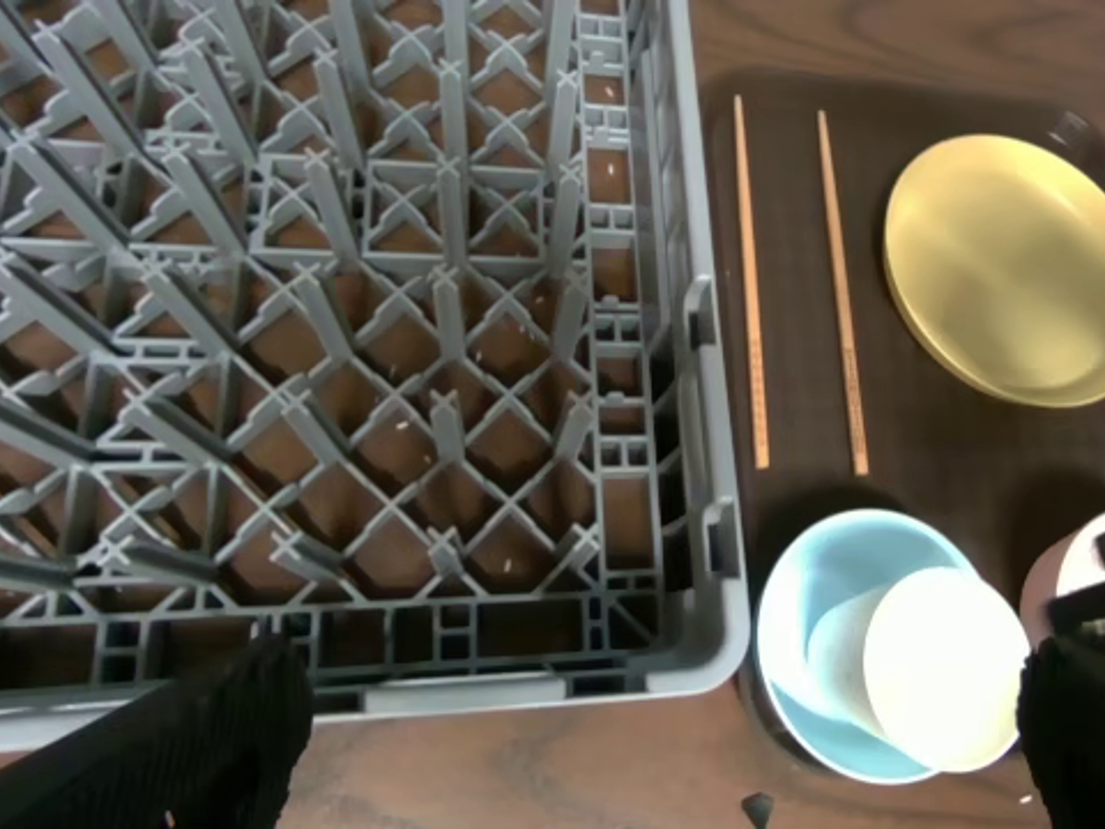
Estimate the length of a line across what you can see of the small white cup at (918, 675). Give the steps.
True size ≈ 7.5 cm
Edges: (882, 738), (975, 579)
Size in the image = √((975 - 882)² + (738 - 579)²) = 184 px
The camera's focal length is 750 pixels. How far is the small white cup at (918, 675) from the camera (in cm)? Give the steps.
Depth = focal length · true size / size in the image = 750 · 7.5 / 184 = 30.6 cm
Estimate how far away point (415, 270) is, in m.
0.385
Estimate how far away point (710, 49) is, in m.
0.483
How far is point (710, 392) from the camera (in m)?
0.302
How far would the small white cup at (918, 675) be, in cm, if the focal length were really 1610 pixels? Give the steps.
Depth = focal length · true size / size in the image = 1610 · 7.5 / 184 = 65.6 cm
